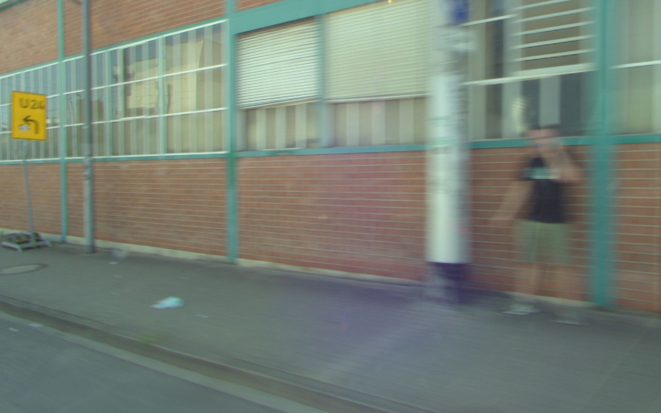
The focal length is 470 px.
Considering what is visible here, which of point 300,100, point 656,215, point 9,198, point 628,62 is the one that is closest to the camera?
point 656,215

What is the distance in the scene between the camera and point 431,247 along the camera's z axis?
5082mm

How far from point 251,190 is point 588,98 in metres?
4.57

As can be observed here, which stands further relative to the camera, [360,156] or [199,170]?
[199,170]

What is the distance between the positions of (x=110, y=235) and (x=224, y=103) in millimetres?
3562

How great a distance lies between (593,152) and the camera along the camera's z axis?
432 cm

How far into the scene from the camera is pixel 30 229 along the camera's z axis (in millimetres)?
11114

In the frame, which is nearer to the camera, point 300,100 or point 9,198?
point 300,100

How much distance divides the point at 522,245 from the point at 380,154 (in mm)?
2050

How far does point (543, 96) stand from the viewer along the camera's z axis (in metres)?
5.18

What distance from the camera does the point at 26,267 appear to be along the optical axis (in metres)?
7.89

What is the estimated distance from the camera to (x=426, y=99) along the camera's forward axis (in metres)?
5.53

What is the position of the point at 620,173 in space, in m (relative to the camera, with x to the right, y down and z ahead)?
(2.69, -0.29, 4.21)

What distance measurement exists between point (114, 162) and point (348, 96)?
5.30m

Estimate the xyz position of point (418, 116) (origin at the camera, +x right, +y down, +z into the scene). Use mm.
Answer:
(1082, -1064, 5688)

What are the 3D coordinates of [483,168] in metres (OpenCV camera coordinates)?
(1.64, -0.39, 4.94)

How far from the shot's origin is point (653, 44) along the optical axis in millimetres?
4264

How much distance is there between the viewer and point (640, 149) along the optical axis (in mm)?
4098

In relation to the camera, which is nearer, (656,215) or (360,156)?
(656,215)

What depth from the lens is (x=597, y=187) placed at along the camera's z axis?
4.31m

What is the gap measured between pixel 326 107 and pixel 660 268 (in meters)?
4.11

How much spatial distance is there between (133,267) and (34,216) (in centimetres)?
456

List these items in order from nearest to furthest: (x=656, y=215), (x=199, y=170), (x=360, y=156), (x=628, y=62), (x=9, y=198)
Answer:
(x=656, y=215), (x=628, y=62), (x=360, y=156), (x=199, y=170), (x=9, y=198)
